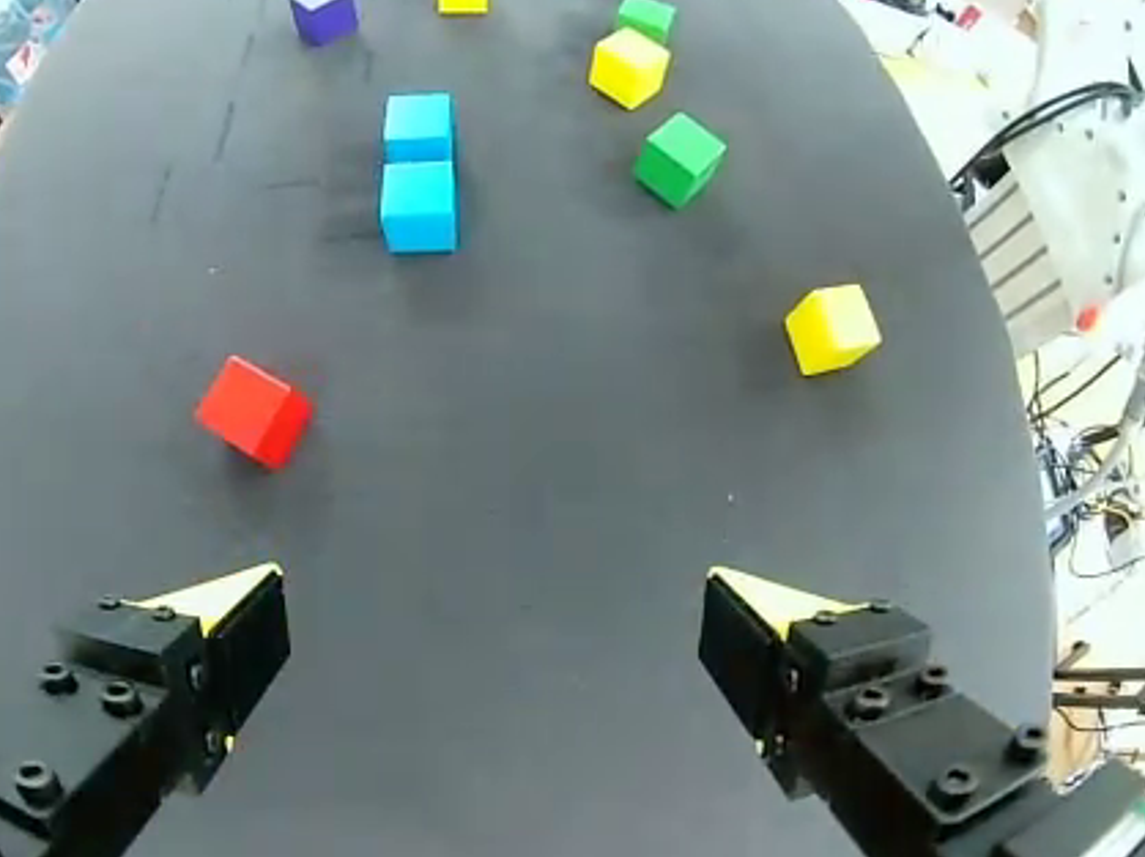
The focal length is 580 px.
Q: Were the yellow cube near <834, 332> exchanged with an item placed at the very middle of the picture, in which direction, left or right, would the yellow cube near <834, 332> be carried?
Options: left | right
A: left
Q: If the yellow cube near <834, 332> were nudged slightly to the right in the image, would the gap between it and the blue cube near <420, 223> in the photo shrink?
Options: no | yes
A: no
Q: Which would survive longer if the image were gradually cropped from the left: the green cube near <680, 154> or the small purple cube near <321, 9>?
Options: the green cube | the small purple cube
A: the green cube
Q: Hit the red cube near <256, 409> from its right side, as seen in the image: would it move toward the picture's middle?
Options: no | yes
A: no
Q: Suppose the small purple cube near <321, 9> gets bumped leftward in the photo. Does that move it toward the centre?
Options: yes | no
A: no
